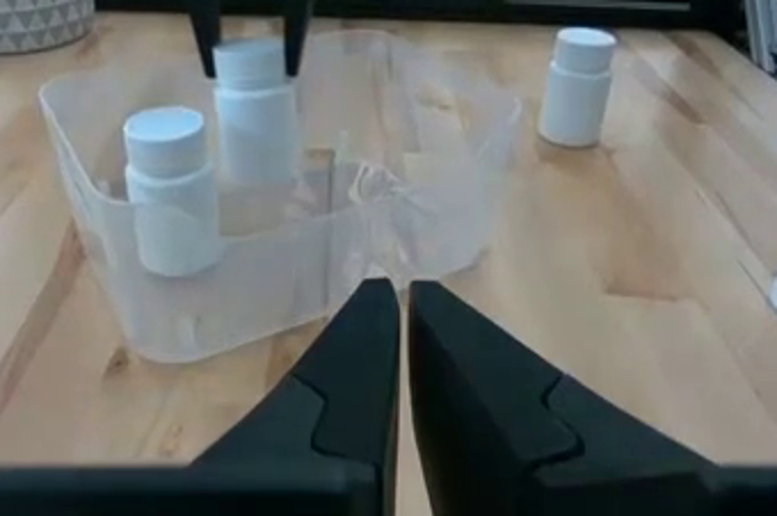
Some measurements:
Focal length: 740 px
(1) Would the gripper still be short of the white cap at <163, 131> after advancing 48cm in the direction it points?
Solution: no
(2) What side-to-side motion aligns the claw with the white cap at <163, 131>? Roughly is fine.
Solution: left 8cm
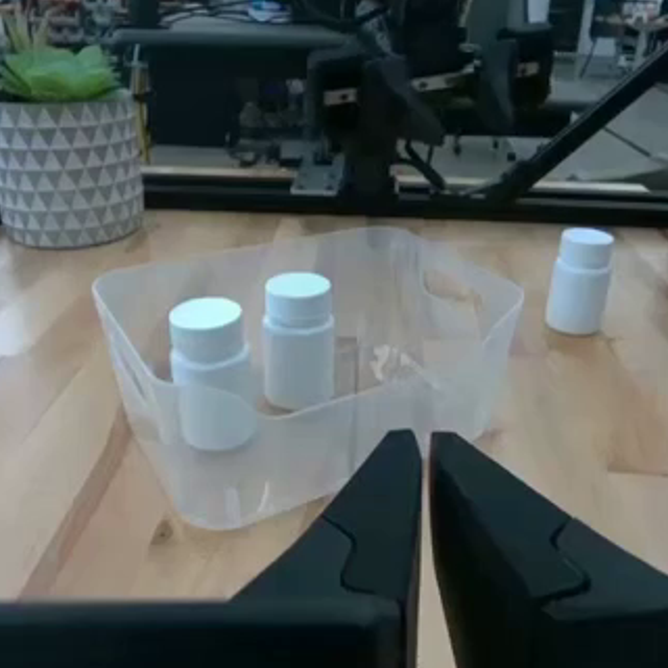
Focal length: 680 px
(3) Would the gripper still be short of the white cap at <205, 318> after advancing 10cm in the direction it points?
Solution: yes
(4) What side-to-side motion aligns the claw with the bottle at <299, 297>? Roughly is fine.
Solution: left 4cm
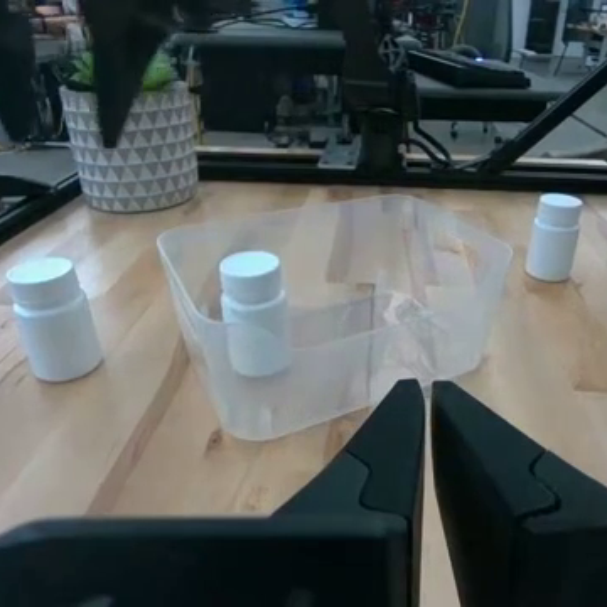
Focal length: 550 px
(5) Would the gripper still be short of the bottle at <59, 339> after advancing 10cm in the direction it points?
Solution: yes
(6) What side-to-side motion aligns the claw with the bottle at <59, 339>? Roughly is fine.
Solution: left 21cm
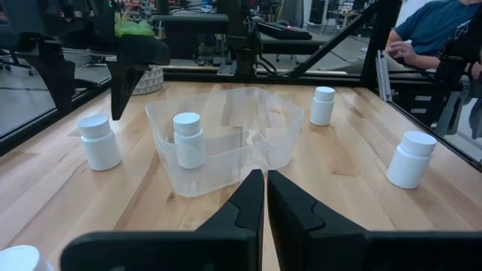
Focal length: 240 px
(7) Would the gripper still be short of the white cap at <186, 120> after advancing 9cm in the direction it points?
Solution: yes
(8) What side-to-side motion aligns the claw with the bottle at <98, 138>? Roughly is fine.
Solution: left 21cm
